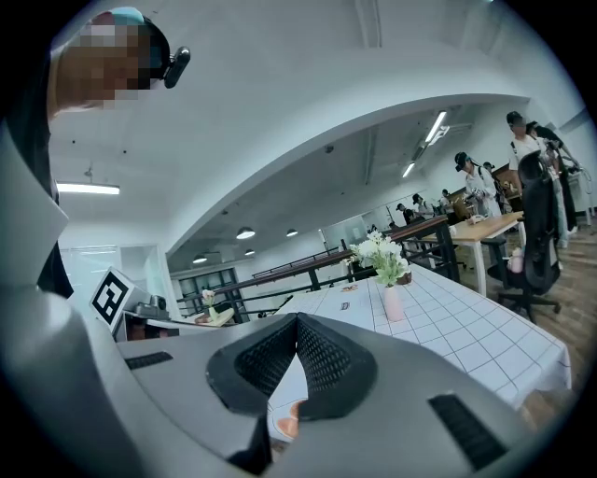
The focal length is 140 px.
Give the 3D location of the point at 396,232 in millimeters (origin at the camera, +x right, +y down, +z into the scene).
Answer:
(803, -60, 1028)

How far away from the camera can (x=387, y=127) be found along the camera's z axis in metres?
2.539

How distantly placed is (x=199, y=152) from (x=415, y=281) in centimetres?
284.7

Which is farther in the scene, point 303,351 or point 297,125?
point 297,125

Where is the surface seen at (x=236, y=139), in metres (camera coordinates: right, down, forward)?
(-0.828, -1.320, 1.527)

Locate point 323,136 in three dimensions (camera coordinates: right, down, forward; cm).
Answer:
(24.0, -105.4, 123.8)

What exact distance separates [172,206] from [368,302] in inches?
137.05

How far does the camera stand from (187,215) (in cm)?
205.5

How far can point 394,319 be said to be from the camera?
1.279ft

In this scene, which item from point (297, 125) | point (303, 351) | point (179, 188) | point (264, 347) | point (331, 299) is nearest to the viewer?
point (264, 347)

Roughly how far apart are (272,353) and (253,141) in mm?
1962

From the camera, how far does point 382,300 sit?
575 millimetres

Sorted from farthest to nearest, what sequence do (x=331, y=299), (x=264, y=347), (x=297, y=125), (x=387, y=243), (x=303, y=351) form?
(x=297, y=125) > (x=331, y=299) > (x=387, y=243) > (x=303, y=351) > (x=264, y=347)

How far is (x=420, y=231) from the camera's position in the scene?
949 millimetres

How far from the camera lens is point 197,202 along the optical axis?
192.7 cm

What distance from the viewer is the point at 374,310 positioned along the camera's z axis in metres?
0.521

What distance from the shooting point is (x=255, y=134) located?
1446 mm

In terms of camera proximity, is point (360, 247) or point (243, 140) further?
point (243, 140)

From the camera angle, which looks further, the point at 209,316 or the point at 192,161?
the point at 192,161

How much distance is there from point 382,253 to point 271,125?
1776 mm

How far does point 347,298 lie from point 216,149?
2341 mm

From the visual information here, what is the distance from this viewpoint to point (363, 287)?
84.2cm

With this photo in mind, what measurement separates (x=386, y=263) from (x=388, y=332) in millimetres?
227
